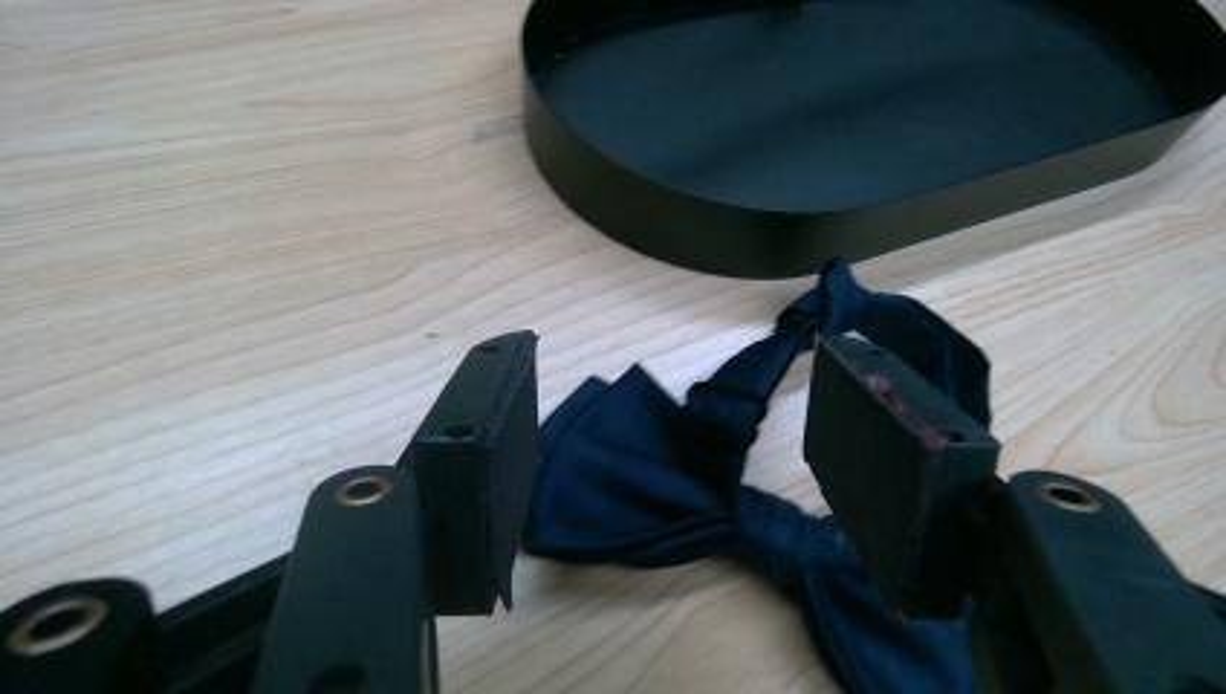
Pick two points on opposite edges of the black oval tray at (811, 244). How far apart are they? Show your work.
Real size ≈ 24.1 cm
Edge pixels: (527, 140), (1178, 140)
Apparent size = 1178 - 527 = 651 px
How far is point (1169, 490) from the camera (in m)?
0.17
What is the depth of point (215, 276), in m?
0.18
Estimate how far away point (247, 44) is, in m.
0.24
